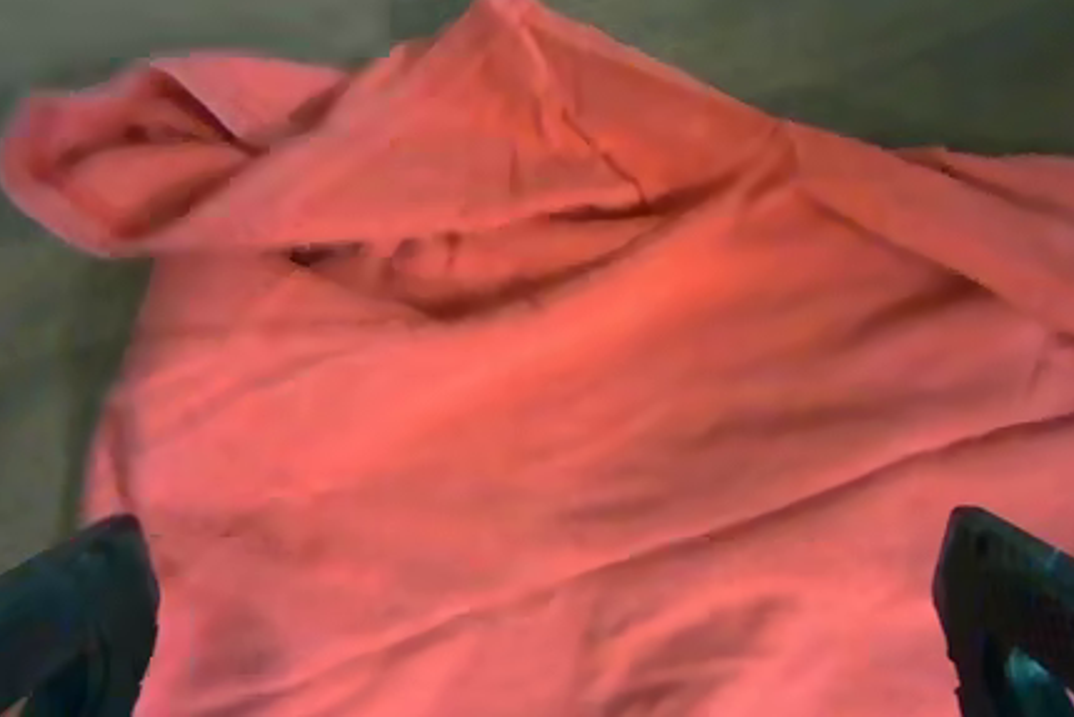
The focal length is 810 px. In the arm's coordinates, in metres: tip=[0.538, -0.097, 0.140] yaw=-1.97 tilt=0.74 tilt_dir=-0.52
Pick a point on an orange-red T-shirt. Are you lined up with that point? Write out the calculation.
Orange-red T-shirt: at (700, 393)
Going straight down, the gripper lands at: (488, 519)
Offset right in the picture ≈ 0.063 m
Offset up in the picture ≈ 0.038 m
Picture right, in the arm's axes = (cos(yaw), sin(yaw)) = (cos(-1.97), sin(-1.97)) = (-0.389, -0.921)
Picture up, in the arm's axes = (-sin(yaw), cos(yaw)) = (0.921, -0.389)
Move = offset right × picture right + offset up × picture up = 0.063 × (-0.389, -0.921) + 0.038 × (0.921, -0.389) = (0.010, -0.073) m
Target = tip + move = (0.538, -0.097) + (0.010, -0.073) = (0.548, -0.170) m
Length of the move = √(0.010² + (-0.073)²) = 0.074 m
Lined up (within 0.02 m)? 0.074 ≥ 0.02, so no
